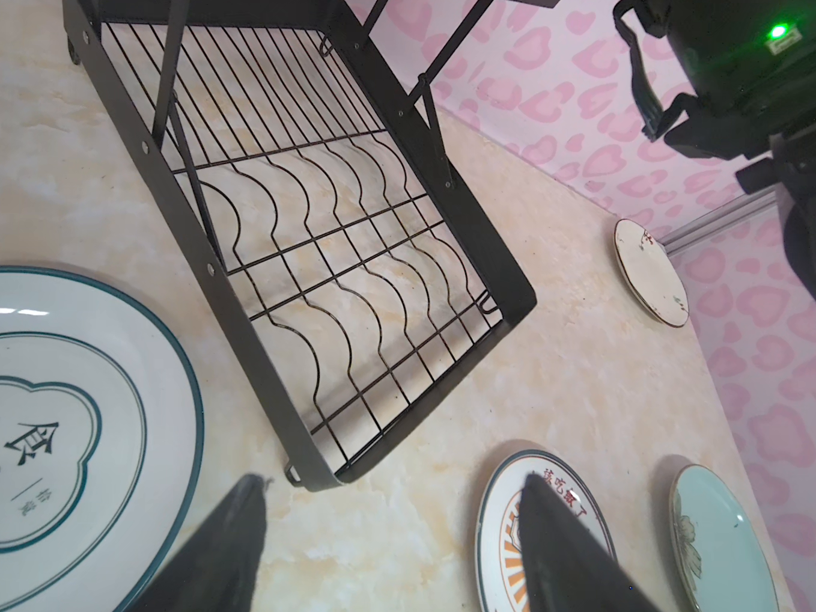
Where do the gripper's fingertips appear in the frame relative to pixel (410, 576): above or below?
The gripper's fingertips appear above pixel (410, 576) in the frame.
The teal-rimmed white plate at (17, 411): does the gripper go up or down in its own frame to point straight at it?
The gripper should go down.
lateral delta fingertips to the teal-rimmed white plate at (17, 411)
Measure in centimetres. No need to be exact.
Estimate: 21 cm left.
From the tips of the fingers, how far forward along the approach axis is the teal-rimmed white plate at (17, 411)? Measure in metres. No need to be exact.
Roughly 0.11 m.
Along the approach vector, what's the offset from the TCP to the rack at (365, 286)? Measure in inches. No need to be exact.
That'd be 10 in.
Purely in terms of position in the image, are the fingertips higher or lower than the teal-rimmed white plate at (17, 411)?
The fingertips are lower in the image.
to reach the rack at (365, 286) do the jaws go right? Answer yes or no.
no
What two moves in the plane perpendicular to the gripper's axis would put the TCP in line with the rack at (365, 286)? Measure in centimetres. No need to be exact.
You'd move 2 cm left and 9 cm down.
